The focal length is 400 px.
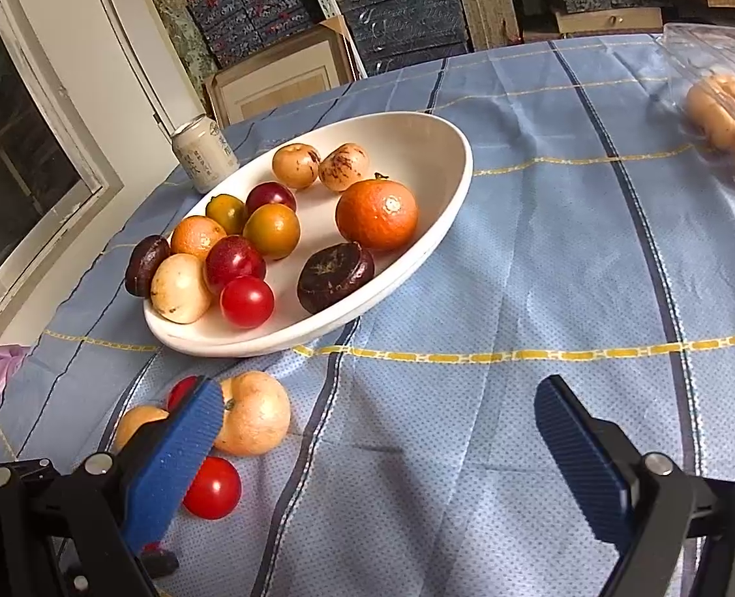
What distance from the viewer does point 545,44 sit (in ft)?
1.478

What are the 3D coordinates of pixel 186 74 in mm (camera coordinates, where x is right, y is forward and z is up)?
(-756, 1333, 901)

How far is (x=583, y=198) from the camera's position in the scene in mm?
216

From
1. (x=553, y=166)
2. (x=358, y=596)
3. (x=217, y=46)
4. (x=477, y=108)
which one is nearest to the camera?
(x=358, y=596)

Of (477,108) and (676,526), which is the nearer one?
(676,526)

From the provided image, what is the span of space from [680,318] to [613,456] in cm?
11.8

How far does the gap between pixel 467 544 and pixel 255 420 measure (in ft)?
0.327

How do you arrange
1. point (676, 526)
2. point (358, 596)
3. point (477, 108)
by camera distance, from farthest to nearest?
point (477, 108) → point (358, 596) → point (676, 526)

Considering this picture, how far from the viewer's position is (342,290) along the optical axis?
19.4 cm

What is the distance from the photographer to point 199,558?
0.148m

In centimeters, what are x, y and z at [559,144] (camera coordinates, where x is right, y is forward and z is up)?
(14.6, 26.4, 11.6)

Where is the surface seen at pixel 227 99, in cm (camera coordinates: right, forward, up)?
(-55.9, 137.2, 77.5)

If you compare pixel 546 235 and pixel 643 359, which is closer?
pixel 643 359

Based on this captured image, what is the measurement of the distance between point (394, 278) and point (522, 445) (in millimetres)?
91

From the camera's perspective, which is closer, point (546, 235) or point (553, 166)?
point (546, 235)

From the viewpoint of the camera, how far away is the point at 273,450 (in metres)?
0.180

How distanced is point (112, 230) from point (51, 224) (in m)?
0.244

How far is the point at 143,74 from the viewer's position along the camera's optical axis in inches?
46.06

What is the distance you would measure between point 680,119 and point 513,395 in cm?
27.7

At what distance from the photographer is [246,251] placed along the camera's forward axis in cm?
24.0

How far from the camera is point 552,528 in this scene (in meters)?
0.113

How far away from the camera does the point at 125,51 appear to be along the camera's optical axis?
42.76 inches

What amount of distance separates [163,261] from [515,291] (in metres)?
0.219
